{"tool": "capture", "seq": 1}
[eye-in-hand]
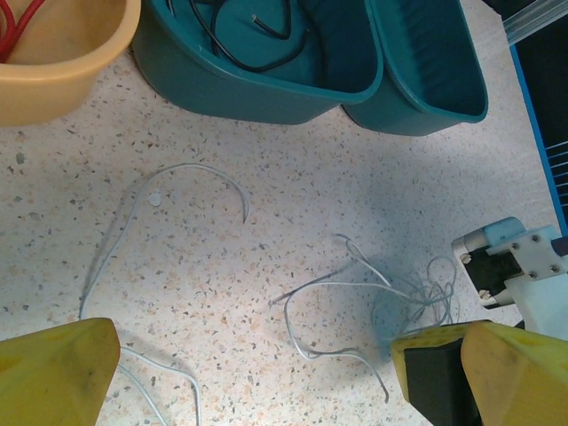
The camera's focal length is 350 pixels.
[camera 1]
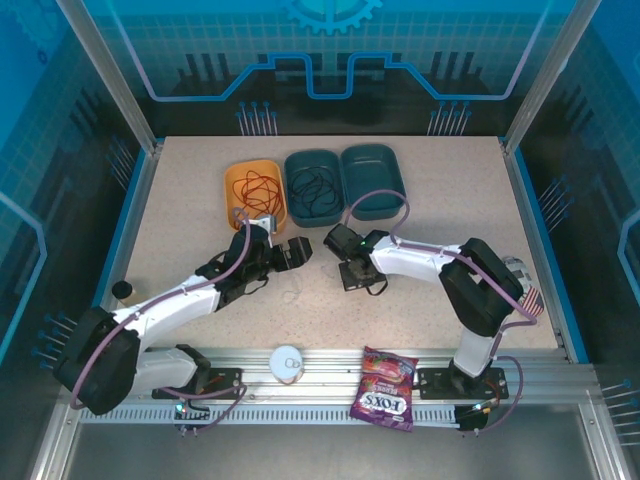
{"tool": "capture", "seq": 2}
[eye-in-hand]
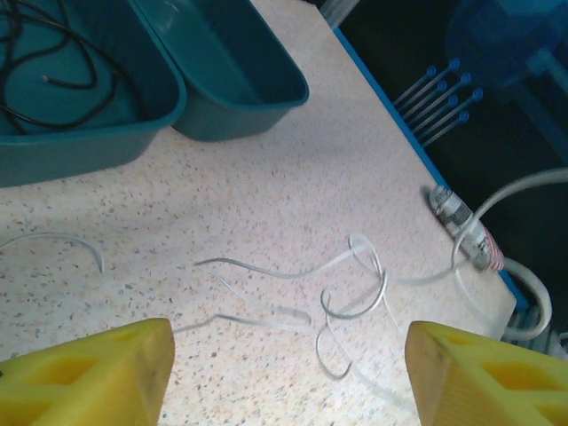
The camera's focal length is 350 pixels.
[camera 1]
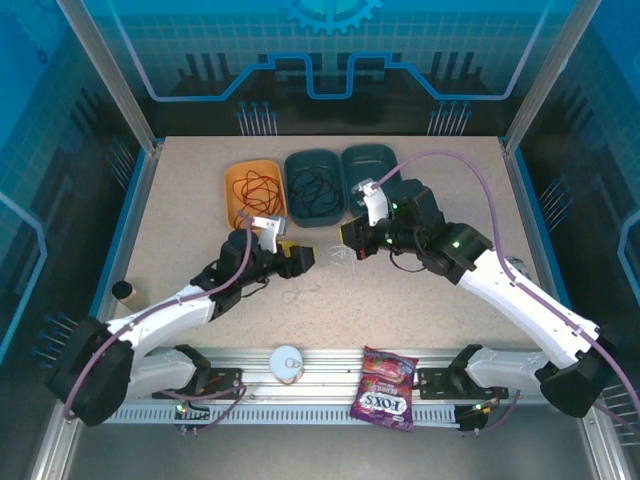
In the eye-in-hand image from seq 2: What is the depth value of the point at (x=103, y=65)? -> 11.7 inches
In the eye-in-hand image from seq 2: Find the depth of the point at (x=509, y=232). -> 25.0 inches
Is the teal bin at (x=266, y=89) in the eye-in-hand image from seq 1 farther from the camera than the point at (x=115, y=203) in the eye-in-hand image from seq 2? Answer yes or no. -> no
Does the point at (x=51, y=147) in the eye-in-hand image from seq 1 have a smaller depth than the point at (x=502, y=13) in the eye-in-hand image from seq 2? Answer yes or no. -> yes
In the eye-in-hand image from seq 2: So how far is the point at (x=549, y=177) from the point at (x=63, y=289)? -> 27.7 inches
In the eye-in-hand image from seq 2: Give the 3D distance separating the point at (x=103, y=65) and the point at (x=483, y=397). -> 13.6 inches
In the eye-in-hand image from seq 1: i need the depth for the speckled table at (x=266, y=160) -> 9.7 inches
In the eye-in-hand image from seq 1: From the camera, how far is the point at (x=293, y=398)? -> 8.4 inches
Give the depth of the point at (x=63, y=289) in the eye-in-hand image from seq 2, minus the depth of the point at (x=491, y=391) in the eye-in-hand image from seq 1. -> 4.9 inches
